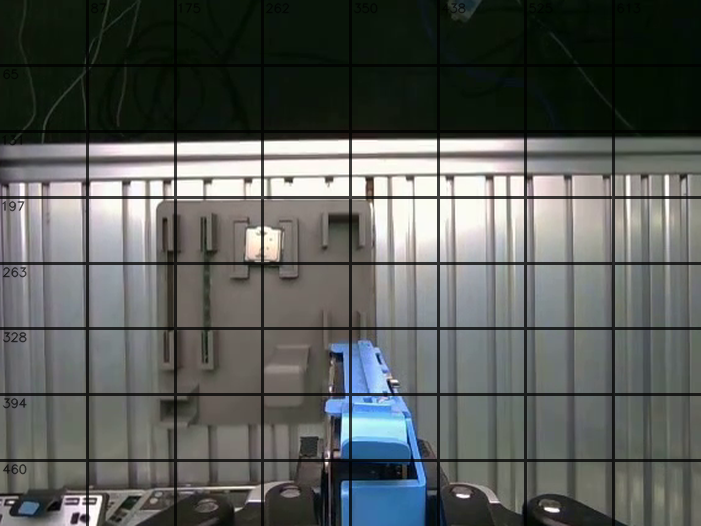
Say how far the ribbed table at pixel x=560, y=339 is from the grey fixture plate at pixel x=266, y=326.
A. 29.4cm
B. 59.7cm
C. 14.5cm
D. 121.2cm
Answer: A. 29.4cm
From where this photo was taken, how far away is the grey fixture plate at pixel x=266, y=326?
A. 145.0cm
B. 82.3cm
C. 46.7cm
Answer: C. 46.7cm
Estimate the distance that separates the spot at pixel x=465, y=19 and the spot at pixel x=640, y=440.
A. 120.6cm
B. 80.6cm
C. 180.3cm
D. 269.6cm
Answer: A. 120.6cm
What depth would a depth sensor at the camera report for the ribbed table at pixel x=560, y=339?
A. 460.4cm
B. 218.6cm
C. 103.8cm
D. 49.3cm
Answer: D. 49.3cm
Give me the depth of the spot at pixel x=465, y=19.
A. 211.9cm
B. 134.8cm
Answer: B. 134.8cm
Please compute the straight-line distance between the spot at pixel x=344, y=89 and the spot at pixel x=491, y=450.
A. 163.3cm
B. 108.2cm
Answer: B. 108.2cm
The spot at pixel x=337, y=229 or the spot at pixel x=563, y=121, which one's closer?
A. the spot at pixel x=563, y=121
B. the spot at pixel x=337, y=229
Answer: B. the spot at pixel x=337, y=229
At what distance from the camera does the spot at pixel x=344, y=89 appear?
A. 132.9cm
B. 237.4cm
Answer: A. 132.9cm
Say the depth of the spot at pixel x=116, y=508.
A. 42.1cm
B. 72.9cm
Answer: A. 42.1cm
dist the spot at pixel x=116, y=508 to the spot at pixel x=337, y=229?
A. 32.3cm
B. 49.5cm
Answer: A. 32.3cm
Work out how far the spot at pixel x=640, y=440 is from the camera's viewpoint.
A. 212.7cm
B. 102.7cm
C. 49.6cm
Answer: C. 49.6cm
